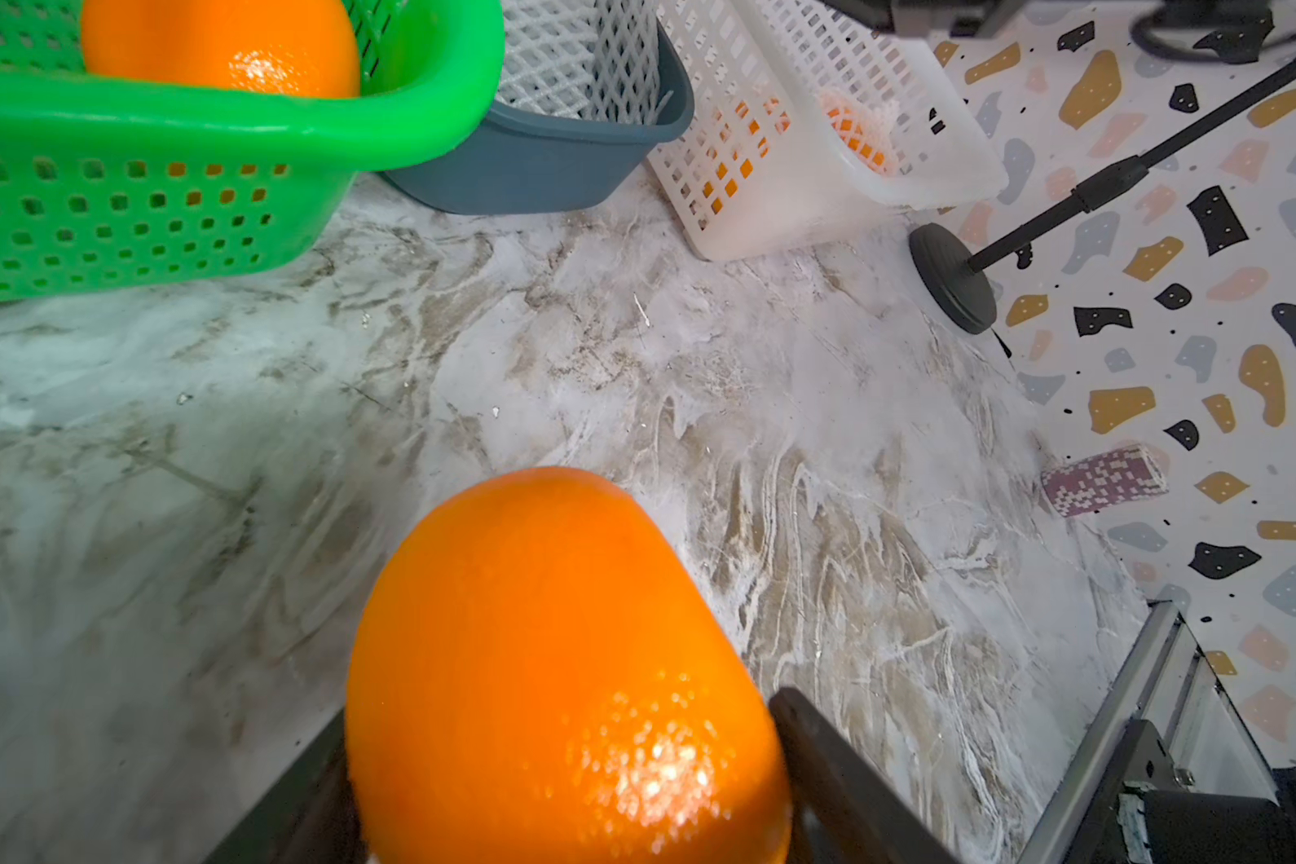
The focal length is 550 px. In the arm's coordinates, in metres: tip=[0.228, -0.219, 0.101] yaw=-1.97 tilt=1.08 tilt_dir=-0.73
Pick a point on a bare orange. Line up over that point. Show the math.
Bare orange: at (561, 645)
Spot straight below the gripper: (571, 719)
Offset right in the image: about -0.017 m
Offset up in the image: about 0.007 m
Image right, in the arm's axes = (cos(yaw), sin(yaw)) = (cos(-1.97), sin(-1.97)) = (-0.389, -0.921)
Image up, in the arm's axes = (-sin(yaw), cos(yaw)) = (0.921, -0.389)
Move = offset right * image right + offset up * image up = -0.017 * (-0.389, -0.921) + 0.007 * (0.921, -0.389) = (0.013, 0.013) m
Target = tip + move = (0.228, -0.219) + (0.013, 0.013) = (0.241, -0.206) m
Length of the move = sqrt(0.013^2 + 0.013^2) = 0.018 m
Lined up to begin with (within 0.02 m)? 0.018 < 0.02, so yes
